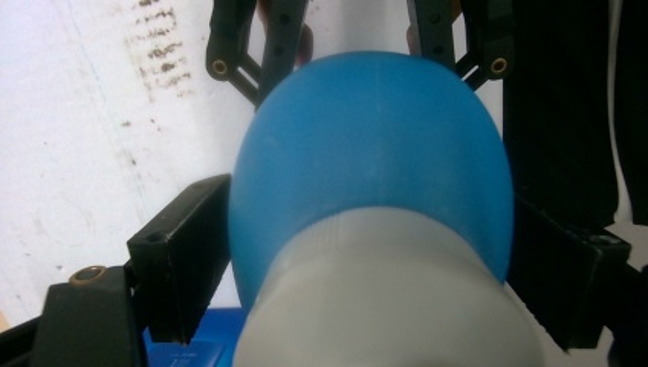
Prompt: Estimate how far from the lens the grey cap seen at 382,306 is.
[A] 8 cm
[B] 2 cm
[C] 3 cm
[D] 5 cm
Response: D

Prompt: Can you tell me which is farther away, the spot at 370,106 or the spot at 173,124?
[A] the spot at 370,106
[B] the spot at 173,124
Response: B

Prompt: how much behind the spot at 407,113 is the spot at 54,118
[A] 20 cm
[B] 35 cm
Response: A

